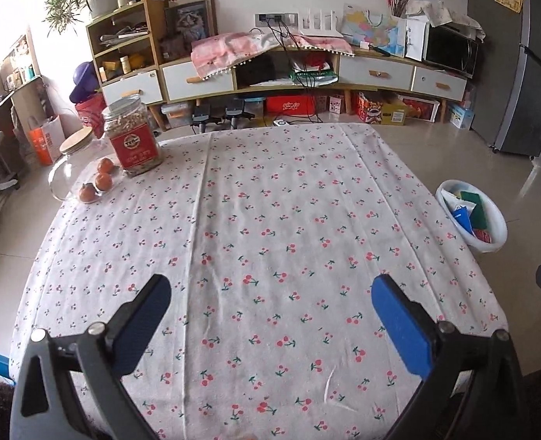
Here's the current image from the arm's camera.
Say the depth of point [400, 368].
18.8cm from the camera.
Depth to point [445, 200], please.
About 36.2cm from the camera.
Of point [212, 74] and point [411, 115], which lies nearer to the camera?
Closer: point [212, 74]
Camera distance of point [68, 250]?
Approximately 30.7cm.
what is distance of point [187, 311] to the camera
It's roughly 24.8cm from the lens.
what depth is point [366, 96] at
Point [366, 96] sits about 115.5cm away.
